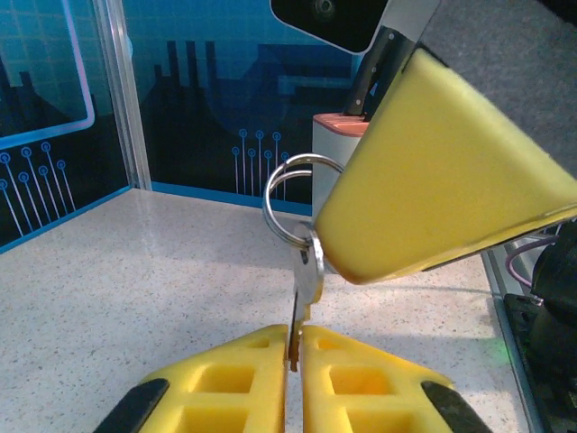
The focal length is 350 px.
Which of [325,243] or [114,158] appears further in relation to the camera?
[114,158]

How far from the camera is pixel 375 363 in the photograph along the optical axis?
70 mm

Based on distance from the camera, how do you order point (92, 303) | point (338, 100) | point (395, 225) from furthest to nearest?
point (338, 100), point (92, 303), point (395, 225)

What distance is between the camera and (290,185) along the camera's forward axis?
2.400 feet

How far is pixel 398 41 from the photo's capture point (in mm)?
455

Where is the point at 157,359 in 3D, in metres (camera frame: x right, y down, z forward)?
(-0.136, 0.149, 0.361)

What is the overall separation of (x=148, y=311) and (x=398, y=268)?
42.4cm

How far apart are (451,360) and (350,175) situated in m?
0.376

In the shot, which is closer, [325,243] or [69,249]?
[325,243]

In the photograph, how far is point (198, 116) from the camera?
738 mm

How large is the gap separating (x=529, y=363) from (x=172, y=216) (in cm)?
57.5

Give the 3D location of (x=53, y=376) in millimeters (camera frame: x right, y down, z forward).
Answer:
(-230, 157, 340)

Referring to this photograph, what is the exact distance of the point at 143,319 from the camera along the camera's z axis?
412 millimetres

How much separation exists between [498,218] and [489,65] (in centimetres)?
2.5

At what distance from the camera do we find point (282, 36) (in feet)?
2.022

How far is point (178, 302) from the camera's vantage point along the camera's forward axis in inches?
17.38

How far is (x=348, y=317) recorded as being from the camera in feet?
1.377

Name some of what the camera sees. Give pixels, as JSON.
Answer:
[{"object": "small silver key", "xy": [306, 271]}, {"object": "double key ring", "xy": [293, 203]}]
